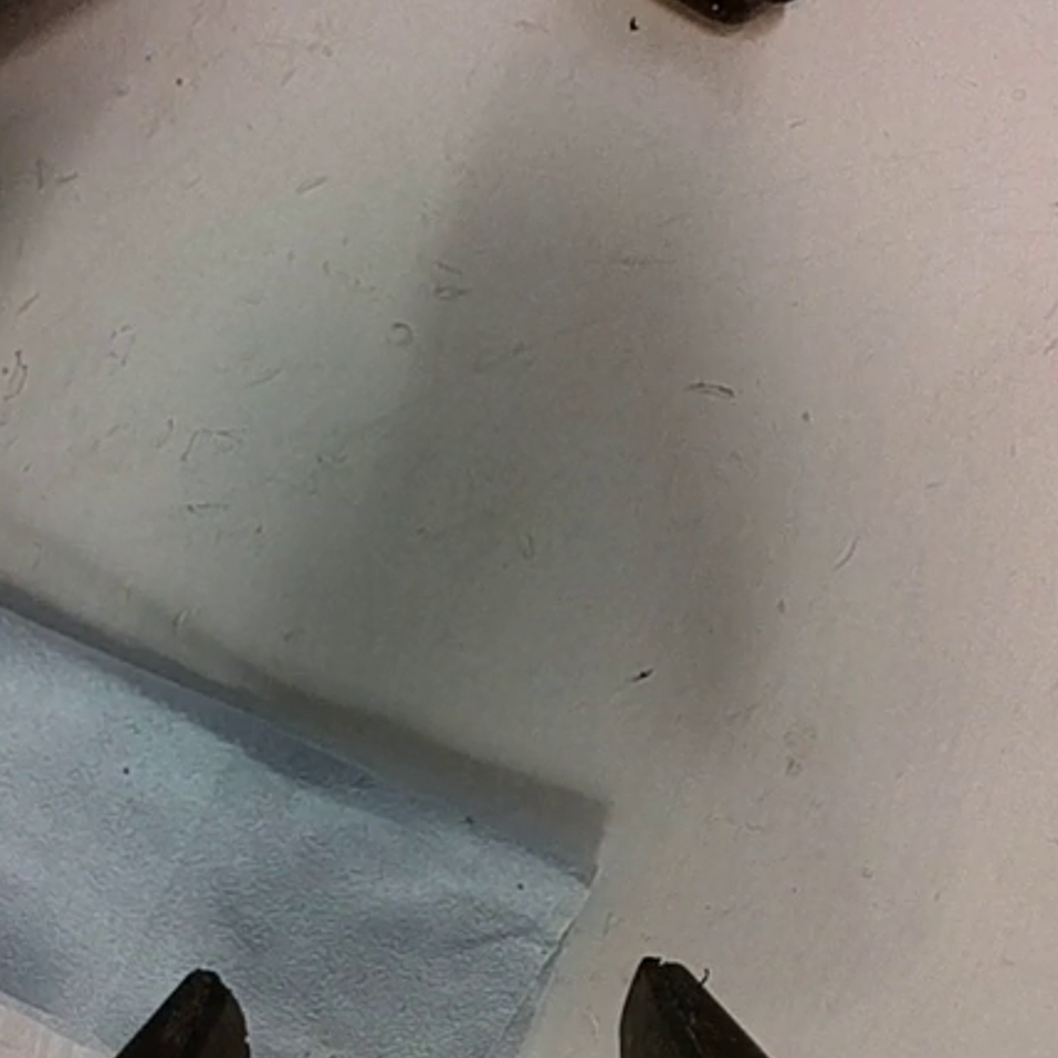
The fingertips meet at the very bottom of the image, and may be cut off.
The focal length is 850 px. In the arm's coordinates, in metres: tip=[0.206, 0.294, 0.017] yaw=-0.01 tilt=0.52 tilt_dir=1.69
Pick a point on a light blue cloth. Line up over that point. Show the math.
Light blue cloth: at (85, 831)
Going straight down, the gripper lands at: (449, 937)
Gap right in the picture ≈ -0.058 m
Gap up in the picture ≈ 0.014 m
Picture right, in the arm's axes = (cos(yaw), sin(yaw)) = (cos(-0.01), sin(-0.01)) = (1.000, -0.010)
Picture up, in the arm's axes = (-sin(yaw), cos(yaw)) = (0.010, 1.000)
Move = gap right · picture right + gap up · picture up = -0.058 · (1.000, -0.010) + 0.014 · (0.010, 1.000) = (-0.058, 0.015) m
Goal = tip + move = (0.206, 0.294) + (-0.058, 0.015) = (0.148, 0.309) m
Length of the move = √((-0.058)² + 0.015²) = 0.060 m
Lined up already (within 0.02 m)? 0.060 ≥ 0.02, so no
